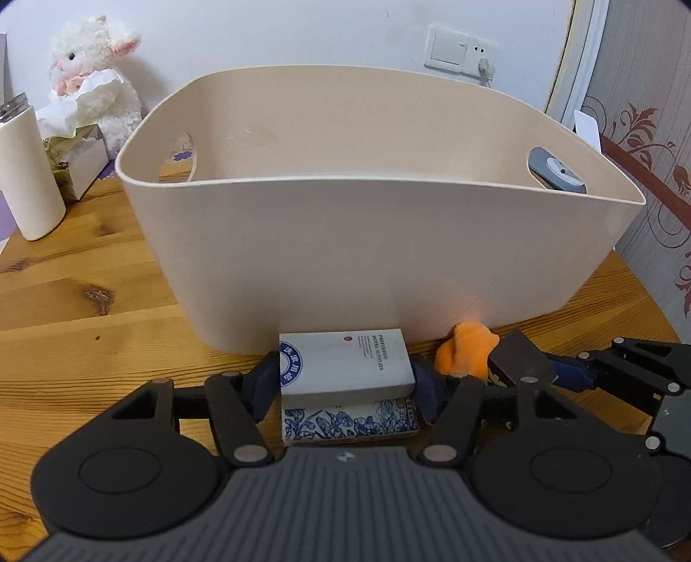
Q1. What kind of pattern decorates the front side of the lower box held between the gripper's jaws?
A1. Blue floral pattern on white

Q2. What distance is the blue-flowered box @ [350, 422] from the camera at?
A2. 12.8 cm

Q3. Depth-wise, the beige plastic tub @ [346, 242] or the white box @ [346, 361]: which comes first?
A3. the beige plastic tub

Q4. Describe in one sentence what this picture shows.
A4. A black robotic gripper holds small boxes in front of a large beige tub on a wooden table, with a fluffy white stuffed toy in the background.

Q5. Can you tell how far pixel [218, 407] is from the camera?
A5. 7.9 cm

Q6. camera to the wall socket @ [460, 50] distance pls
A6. 49.5 cm

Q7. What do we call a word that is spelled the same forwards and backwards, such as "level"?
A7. A word that reads the same in both directions is called a palindrome.

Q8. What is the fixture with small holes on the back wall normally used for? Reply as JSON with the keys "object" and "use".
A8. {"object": "wall socket", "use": "supplying electricity to plugged-in devices"}

